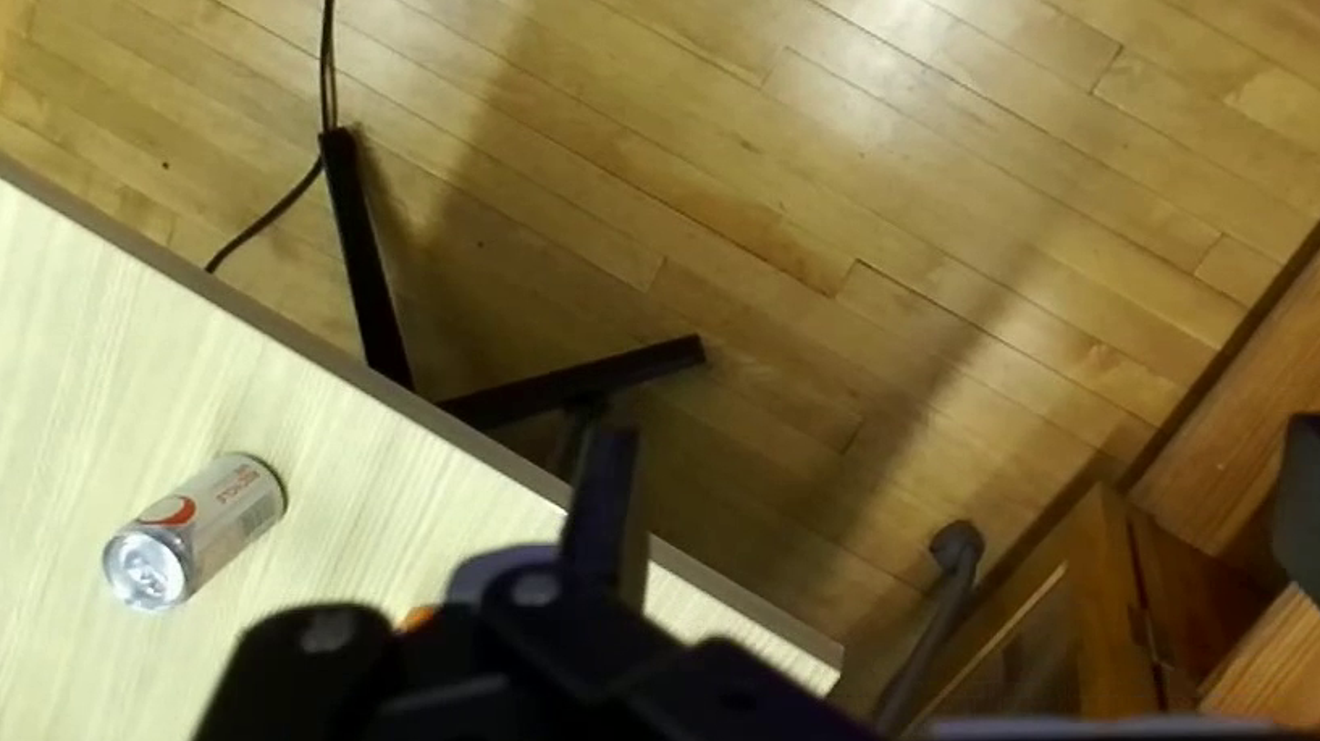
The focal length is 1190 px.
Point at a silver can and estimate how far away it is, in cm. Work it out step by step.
Position in the image: (181, 540)
Edges: (165, 496), (221, 567)
Span in pixels = √((221 − 165)² + (567 − 496)²) = 90 px
Real span ≈ 5.2 cm
Distance = focal length × real span / span in pixels = 1190 × 5.2 / 90 = 68.8 cm
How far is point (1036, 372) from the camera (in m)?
1.31
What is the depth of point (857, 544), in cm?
142.2
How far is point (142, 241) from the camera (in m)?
0.73
